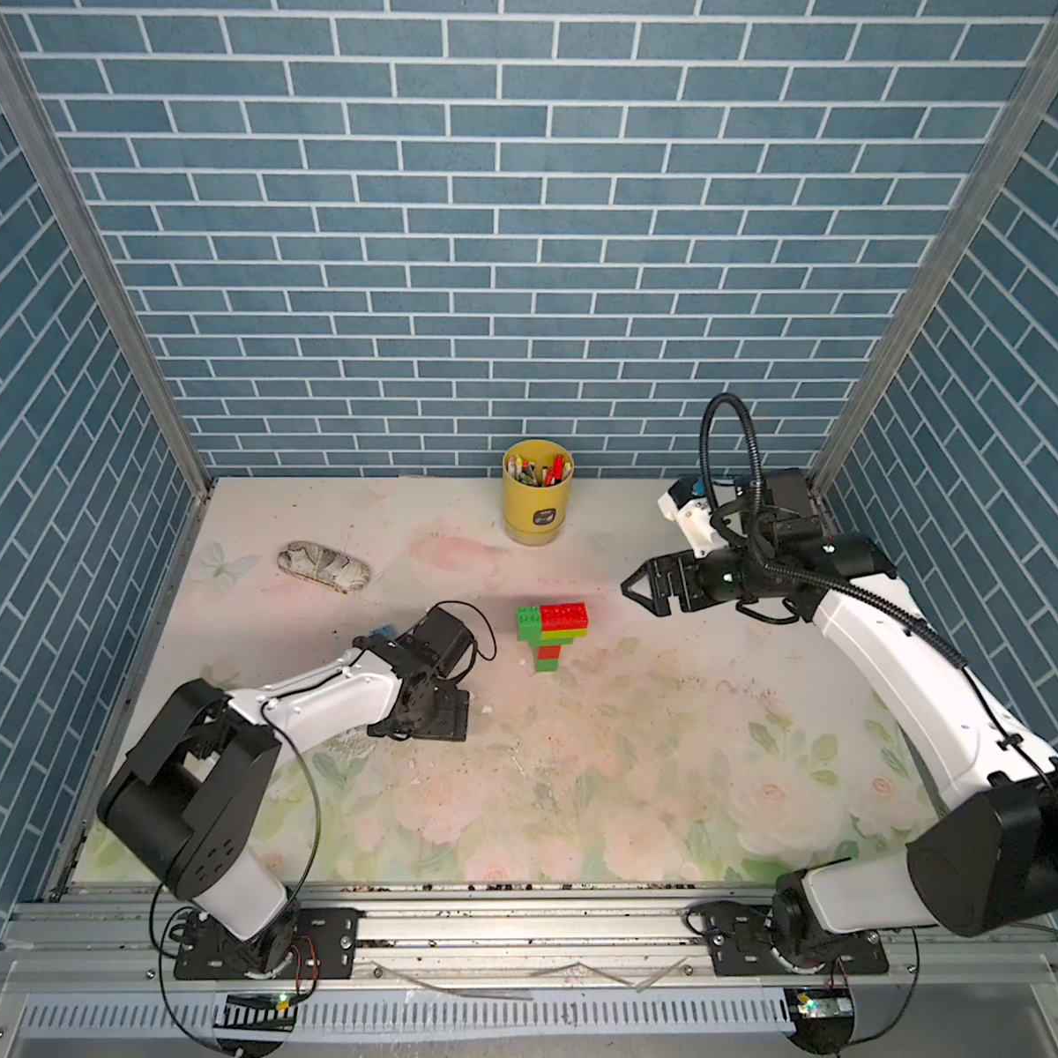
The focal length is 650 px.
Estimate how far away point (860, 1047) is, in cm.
69.1
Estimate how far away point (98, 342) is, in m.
0.96
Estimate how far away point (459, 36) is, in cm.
73.2
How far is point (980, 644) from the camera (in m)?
0.88
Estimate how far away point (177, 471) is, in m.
1.21
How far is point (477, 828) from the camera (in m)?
0.84
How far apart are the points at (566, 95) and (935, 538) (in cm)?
79.7
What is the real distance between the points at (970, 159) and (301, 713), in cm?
105.4
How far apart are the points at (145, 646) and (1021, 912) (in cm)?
111.6
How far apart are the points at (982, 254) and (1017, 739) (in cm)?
74.7
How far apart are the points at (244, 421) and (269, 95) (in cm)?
53.1
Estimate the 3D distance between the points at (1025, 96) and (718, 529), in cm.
65.0
